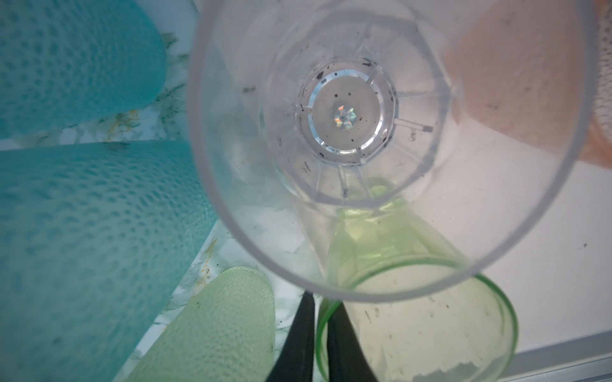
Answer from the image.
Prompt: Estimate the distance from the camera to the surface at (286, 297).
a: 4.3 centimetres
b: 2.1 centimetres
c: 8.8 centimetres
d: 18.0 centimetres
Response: d: 18.0 centimetres

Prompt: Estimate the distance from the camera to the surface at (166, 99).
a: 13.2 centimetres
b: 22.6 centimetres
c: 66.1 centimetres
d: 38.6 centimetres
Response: a: 13.2 centimetres

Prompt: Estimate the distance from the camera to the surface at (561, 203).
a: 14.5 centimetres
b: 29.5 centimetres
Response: a: 14.5 centimetres

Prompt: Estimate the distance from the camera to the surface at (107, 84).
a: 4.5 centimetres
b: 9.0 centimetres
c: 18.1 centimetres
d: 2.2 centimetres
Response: b: 9.0 centimetres

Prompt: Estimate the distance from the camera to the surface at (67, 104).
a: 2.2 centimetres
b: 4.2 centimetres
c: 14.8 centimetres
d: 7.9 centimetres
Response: d: 7.9 centimetres

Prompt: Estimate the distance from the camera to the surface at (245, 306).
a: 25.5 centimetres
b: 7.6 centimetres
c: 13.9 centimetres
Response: c: 13.9 centimetres

